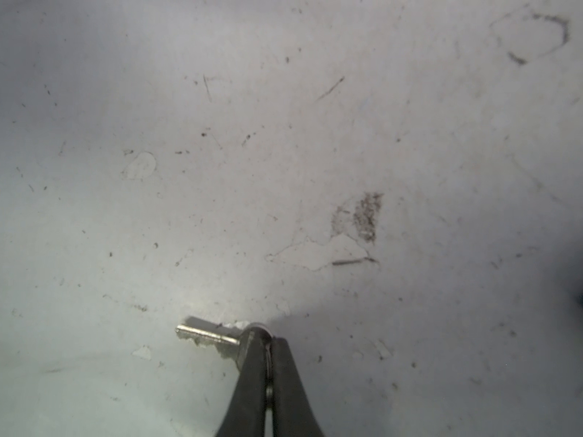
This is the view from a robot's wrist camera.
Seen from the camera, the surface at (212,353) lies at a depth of 10 cm.
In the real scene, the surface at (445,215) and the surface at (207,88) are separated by 11 cm, point to point.
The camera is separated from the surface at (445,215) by 10 cm.
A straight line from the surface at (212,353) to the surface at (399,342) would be 8 cm long.
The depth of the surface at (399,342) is 10 cm.
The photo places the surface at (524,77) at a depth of 10 cm.
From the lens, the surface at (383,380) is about 10 cm away.
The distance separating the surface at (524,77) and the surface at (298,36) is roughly 9 cm.
